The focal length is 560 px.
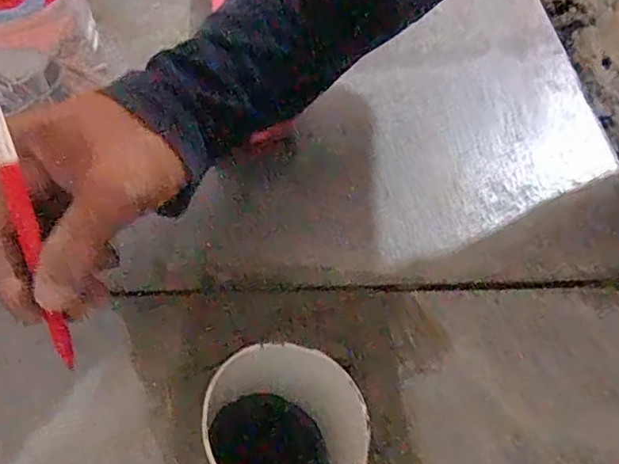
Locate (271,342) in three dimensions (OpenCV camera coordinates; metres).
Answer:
(-0.022, 0.062, 0.314)

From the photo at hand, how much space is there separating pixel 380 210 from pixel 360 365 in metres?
0.112

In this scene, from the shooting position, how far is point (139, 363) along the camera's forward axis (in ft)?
1.019

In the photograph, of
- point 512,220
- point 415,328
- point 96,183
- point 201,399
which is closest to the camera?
point 96,183

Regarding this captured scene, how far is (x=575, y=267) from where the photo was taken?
0.361m

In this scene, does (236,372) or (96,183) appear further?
(236,372)

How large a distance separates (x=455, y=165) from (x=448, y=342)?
0.133 metres

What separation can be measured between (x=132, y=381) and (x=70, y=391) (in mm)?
34

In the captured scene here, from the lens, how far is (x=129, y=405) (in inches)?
11.82

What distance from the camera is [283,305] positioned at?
333mm

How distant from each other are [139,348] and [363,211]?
16.9 cm

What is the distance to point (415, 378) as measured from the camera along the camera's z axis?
31.8cm

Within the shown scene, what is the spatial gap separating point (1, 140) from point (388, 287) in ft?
0.750

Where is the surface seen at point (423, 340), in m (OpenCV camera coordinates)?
(0.065, 0.062, 0.332)

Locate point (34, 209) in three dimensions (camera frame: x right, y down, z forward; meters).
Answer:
(-0.121, -0.010, 0.235)

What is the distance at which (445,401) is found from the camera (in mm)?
318

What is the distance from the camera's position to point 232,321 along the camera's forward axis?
12.86 inches

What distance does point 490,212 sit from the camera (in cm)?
38.6

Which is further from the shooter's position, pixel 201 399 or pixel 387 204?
pixel 387 204

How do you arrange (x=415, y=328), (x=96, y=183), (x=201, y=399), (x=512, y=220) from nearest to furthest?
(x=96, y=183), (x=201, y=399), (x=415, y=328), (x=512, y=220)

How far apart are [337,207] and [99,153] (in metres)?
0.176

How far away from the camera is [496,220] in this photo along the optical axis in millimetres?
382

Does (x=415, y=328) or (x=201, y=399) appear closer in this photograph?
(x=201, y=399)
